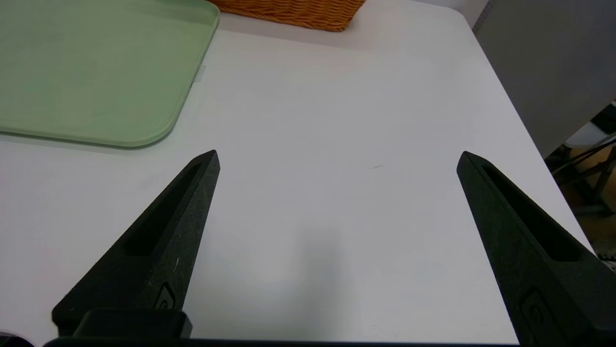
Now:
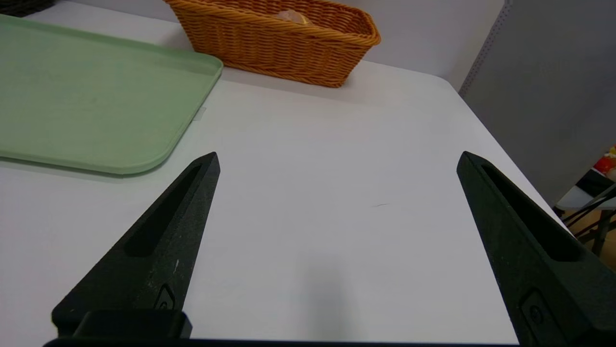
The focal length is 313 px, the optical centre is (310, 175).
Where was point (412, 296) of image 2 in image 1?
[398, 255]
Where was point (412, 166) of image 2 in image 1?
[412, 124]
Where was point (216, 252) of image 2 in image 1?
[225, 220]
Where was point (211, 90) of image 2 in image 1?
[209, 44]
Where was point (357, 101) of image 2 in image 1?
[361, 48]
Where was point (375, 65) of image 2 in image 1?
[382, 1]
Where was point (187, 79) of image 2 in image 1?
[184, 32]
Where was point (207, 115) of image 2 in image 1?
[207, 75]
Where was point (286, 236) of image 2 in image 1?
[286, 202]
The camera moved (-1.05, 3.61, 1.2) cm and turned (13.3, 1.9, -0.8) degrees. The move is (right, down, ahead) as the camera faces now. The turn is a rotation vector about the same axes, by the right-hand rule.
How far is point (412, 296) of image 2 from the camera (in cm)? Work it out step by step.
In image 1: (398, 255)
Lens distortion: small
Without the rotation = (398, 255) rotated by (-13.3, -1.9, 0.8) degrees = (393, 339)
Disparity in y = 339 - 296 = 43 px
Pixels from centre = 339 - 175 = 164 px
Depth = (focal length * move down - pixels from centre * move ahead) / disparity = (313 * 3.61 - 164 * 1.2) / 43 = (1129.93 - 196.8) / 43 = 933.13 / 43 = 21.7 cm
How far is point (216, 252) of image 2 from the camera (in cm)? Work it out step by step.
In image 1: (225, 220)
Lens distortion: small
Without the rotation = (225, 220) rotated by (-13.3, -1.9, 0.8) degrees = (207, 298)
Disparity in y = 298 - 252 = 46 px
Pixels from centre = 298 - 175 = 123 px
Depth = (focal length * move down - pixels from centre * move ahead) / disparity = (313 * 3.61 - 123 * 1.2) / 46 = (1129.93 - 147.6) / 46 = 982.33 / 46 = 21.4 cm
